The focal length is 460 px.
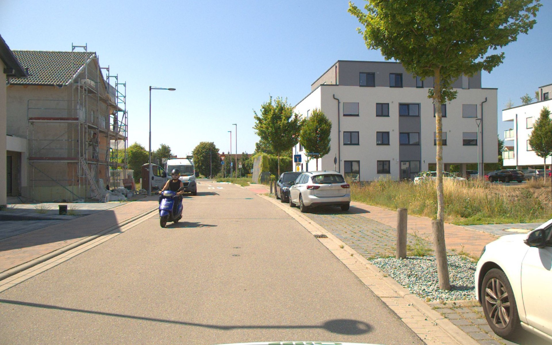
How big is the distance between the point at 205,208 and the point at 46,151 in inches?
446

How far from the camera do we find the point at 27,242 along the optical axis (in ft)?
31.8

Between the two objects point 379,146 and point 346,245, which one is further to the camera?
point 379,146

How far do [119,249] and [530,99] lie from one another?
6558 centimetres

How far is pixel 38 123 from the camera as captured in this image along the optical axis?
2491cm

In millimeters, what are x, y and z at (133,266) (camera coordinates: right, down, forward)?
(-2399, 1515, 7580)

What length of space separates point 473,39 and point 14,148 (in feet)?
75.9

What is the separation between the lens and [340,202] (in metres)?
16.7

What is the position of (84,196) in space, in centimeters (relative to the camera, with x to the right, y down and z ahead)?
(-1066, 137, 2522)

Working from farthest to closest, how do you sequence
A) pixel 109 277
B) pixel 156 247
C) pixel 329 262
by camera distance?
pixel 156 247, pixel 329 262, pixel 109 277

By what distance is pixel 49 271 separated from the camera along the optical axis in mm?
7121

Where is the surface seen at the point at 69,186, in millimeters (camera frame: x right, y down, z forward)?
(-11677, 898, 25681)

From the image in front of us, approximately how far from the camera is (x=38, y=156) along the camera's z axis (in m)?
25.2

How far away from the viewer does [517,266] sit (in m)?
4.11

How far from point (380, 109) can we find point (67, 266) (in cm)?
4376

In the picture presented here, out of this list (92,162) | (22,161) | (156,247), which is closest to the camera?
(156,247)

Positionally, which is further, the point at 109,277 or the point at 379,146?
the point at 379,146

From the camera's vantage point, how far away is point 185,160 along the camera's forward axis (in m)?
32.3

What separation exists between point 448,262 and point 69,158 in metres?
22.0

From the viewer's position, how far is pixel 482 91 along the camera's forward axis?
50.0 meters

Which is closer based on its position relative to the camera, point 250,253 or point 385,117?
point 250,253

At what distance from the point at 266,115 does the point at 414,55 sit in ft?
73.5

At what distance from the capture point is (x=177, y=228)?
42.0 ft
